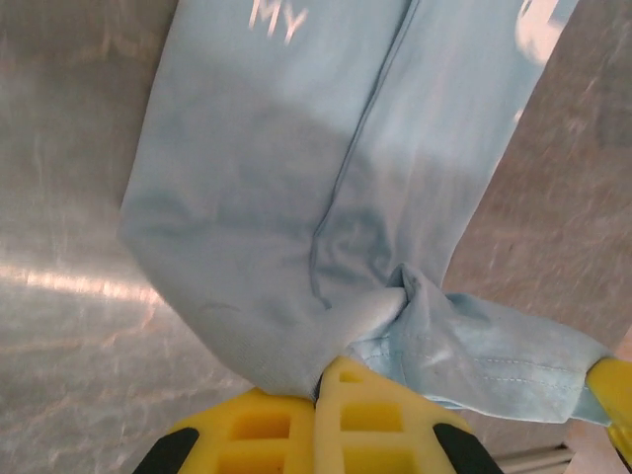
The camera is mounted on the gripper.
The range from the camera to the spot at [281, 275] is 19.3 centimeters.
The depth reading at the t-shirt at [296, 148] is 18.7 centimeters.
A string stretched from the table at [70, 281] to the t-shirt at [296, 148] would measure 11.5 centimeters.
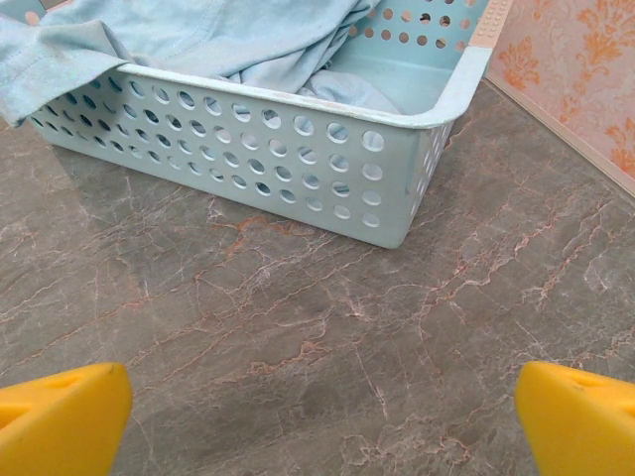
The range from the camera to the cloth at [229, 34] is 27.6 centimeters.
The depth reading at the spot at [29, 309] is 19.0 centimeters.
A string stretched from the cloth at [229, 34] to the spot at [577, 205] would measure 25.3 centimeters.
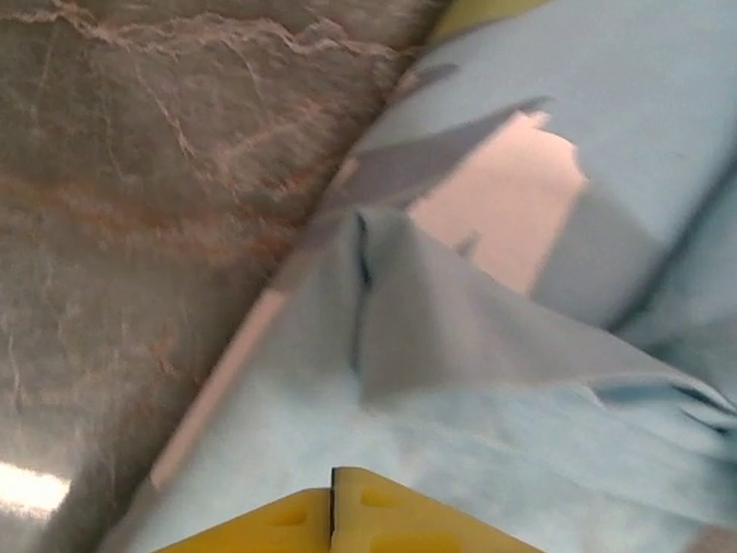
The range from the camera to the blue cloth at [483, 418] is 13.9 centimeters.
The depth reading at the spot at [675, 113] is 15.4 centimeters.
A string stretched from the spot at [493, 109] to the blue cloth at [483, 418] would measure 6.9 centimeters.
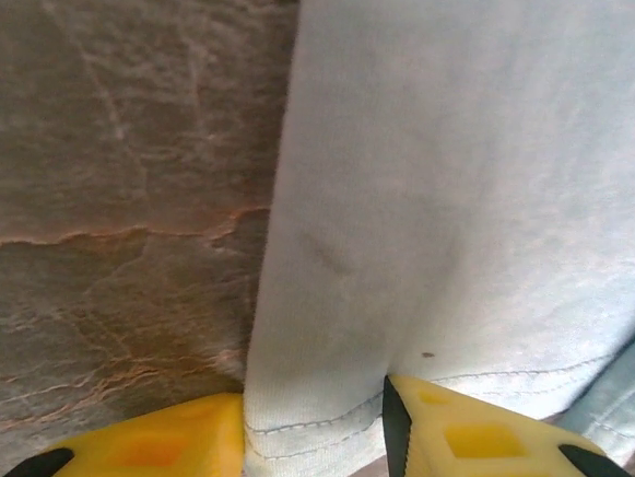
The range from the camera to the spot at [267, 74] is 5.2 centimeters.
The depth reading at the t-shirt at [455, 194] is 7.0 centimeters.
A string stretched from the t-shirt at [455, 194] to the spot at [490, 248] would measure 1.7 centimeters.
